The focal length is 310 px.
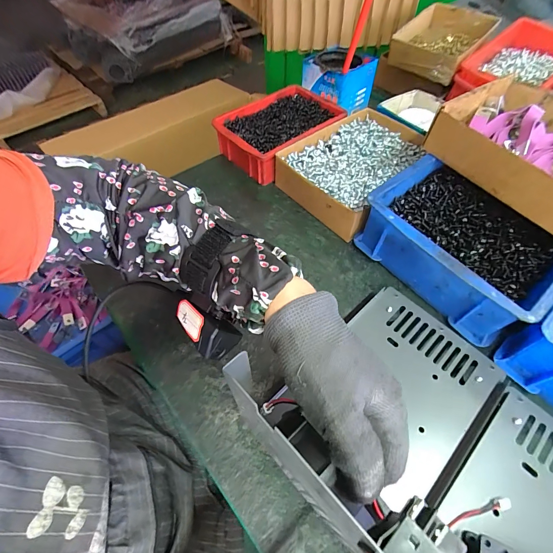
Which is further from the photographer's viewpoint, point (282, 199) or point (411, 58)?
point (411, 58)

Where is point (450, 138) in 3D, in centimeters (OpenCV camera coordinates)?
(21.0, -16.7, 37.7)

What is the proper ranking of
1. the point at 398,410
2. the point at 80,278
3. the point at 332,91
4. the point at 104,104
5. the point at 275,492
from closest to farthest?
the point at 398,410 < the point at 275,492 < the point at 332,91 < the point at 80,278 < the point at 104,104

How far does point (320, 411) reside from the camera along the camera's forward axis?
0.535 feet

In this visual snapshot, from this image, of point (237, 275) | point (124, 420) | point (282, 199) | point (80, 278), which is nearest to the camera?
point (237, 275)

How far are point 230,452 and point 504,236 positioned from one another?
404 mm

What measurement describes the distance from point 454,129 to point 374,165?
140 millimetres

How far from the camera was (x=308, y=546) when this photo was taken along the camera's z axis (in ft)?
0.840

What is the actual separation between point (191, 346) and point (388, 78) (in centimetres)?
66.7

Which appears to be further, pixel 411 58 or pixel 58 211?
pixel 411 58

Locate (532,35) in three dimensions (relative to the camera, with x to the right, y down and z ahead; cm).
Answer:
(48.4, -45.6, 59.1)

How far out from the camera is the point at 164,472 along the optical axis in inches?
15.00

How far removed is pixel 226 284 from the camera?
0.698 ft

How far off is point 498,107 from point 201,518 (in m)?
0.712

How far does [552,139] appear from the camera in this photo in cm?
41.9

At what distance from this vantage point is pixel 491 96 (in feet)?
1.438

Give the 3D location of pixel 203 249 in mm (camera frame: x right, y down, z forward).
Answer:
(-53, -20, 227)

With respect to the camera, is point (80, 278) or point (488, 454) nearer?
point (488, 454)

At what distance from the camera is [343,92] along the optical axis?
0.529 m

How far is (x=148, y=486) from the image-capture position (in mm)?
336

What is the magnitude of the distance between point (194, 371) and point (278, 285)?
18.9 centimetres

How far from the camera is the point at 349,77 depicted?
512 millimetres

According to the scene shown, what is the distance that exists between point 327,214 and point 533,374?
0.290 m
